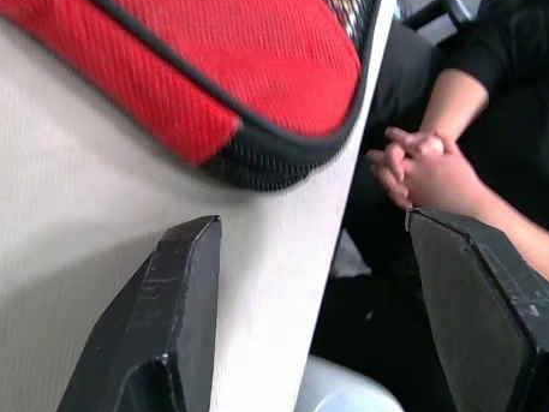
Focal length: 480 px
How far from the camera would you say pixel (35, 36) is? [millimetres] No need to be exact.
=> About 91 mm
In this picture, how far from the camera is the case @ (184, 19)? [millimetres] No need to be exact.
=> About 96 mm
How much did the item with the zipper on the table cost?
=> Can't tell from the photo.
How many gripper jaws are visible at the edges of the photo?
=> There are two gripper jaws visible.
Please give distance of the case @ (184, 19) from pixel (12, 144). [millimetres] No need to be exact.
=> About 42 mm
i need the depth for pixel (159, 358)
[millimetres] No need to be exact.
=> About 63 mm
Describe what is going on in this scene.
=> A gripper with dark jaws is held over the edge of a light-colored table, where a red and black zippered case is lying. Beside the table, a person in dark clothes is sitting with their hands clasped together.
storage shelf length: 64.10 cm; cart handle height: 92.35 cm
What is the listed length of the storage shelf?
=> 64.10 cm
